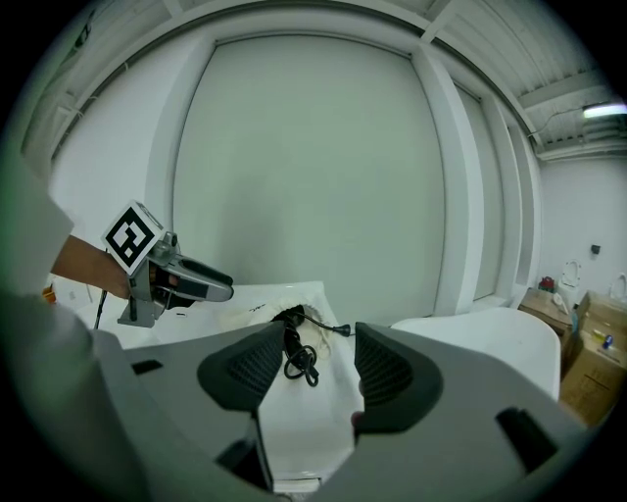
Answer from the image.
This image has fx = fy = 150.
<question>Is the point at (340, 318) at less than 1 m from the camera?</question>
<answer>yes</answer>
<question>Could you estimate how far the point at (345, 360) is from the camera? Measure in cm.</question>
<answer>Looks like 24.2 cm.</answer>
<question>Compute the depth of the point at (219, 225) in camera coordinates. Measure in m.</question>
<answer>That's 0.618 m.</answer>
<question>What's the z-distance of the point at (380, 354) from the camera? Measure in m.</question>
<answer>0.064 m, roughly.</answer>
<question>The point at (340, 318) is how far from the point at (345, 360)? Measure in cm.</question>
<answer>Just about 53.9 cm.</answer>
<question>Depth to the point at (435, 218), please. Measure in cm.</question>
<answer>It's about 74.4 cm away.</answer>
